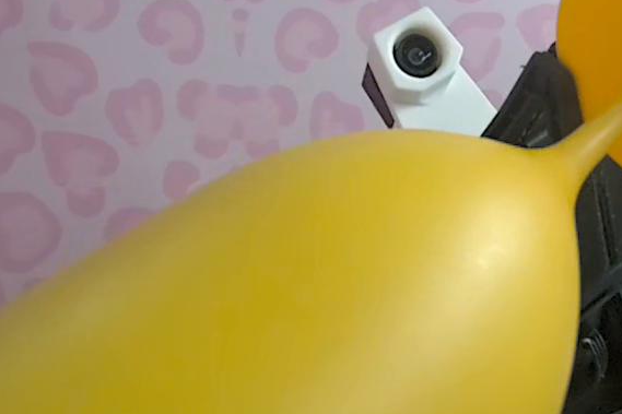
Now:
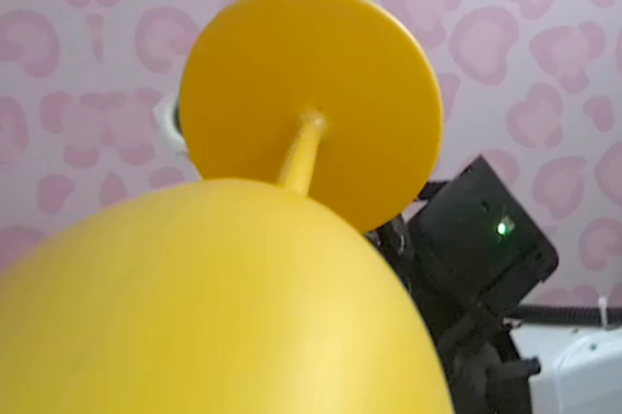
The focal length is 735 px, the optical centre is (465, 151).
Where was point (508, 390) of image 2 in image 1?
moved
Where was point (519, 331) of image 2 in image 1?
moved
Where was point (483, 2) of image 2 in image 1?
hidden
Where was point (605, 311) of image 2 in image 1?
moved
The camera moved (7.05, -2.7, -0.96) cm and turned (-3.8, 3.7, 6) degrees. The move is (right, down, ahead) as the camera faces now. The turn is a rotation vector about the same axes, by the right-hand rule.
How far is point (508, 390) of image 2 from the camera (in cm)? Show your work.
In image 1: it moved, so can't triangulate
Estimated depth ≈ 39.6 cm
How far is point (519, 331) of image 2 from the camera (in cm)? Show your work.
In image 1: it moved, so can't triangulate
Estimated depth ≈ 43.4 cm
